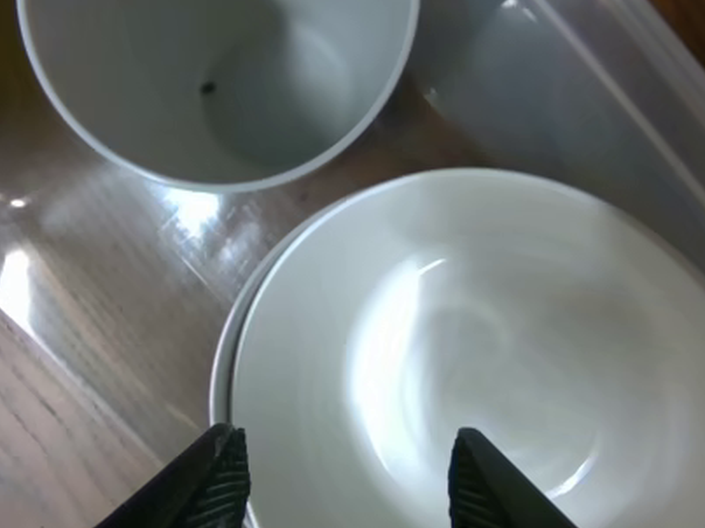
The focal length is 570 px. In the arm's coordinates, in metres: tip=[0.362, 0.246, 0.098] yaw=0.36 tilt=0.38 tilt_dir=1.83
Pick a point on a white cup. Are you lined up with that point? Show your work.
White cup: pixel (219, 58)
Where the gripper would land: (332, 368)
Offset right in the image ≈ -0.038 m
Offset up in the image ≈ 0.100 m
Image right, in the arm's axes = (cos(yaw), sin(yaw)) = (cos(0.36), sin(0.36)) = (0.936, 0.352)
Image up, in the arm's axes = (-sin(yaw), cos(yaw)) = (-0.352, 0.936)
Move = offset right · image right + offset up · image up = -0.038 · (0.936, 0.352) + 0.100 · (-0.352, 0.936) = (-0.071, 0.080) m
Goal = tip + move = (0.362, 0.246) + (-0.071, 0.080) = (0.291, 0.326) m
Distance to move = √((-0.071)² + 0.080²) = 0.107 m
Lined up (within 0.02 m)? 0.107 ≥ 0.02, so no
